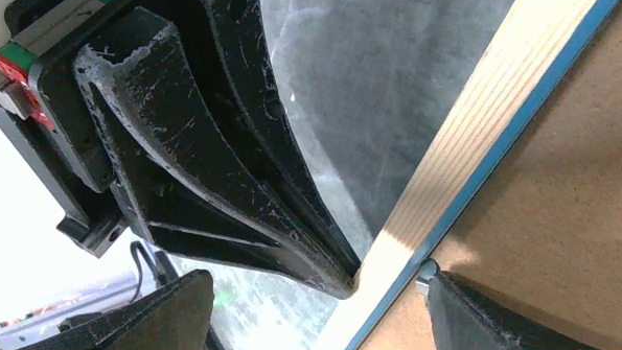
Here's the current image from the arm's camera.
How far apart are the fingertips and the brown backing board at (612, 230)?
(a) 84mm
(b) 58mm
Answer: a
